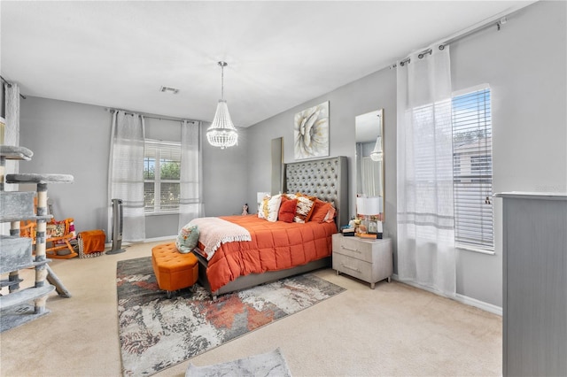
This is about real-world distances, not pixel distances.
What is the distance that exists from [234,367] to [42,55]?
3.87 m

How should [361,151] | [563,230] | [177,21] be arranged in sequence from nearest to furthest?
[563,230], [177,21], [361,151]

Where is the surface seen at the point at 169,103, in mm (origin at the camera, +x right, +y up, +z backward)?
(-2109, 1567, -4602)

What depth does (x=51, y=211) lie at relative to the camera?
14.1ft

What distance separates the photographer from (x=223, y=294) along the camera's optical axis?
2.70 m

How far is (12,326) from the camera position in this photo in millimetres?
2047

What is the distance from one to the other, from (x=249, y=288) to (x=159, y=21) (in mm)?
2864

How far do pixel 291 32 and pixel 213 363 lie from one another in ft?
9.49

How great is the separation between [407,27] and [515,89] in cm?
111

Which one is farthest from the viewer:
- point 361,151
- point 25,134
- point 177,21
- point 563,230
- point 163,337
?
point 25,134

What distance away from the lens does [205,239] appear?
2879 mm

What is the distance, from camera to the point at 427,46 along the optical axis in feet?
8.91

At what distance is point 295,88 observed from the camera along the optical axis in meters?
3.93

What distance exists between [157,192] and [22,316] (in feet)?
10.9

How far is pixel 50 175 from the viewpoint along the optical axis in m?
2.14

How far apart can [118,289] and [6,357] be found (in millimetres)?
1147

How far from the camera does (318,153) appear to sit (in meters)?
4.26

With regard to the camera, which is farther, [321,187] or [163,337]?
[321,187]

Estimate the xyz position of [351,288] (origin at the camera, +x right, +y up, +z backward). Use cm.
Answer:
(79, -116, -290)

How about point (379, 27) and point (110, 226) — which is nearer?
point (379, 27)

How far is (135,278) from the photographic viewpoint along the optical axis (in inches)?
126

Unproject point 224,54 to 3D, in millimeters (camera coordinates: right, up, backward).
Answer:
(-677, 1543, -2855)

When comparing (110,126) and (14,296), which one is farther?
(110,126)
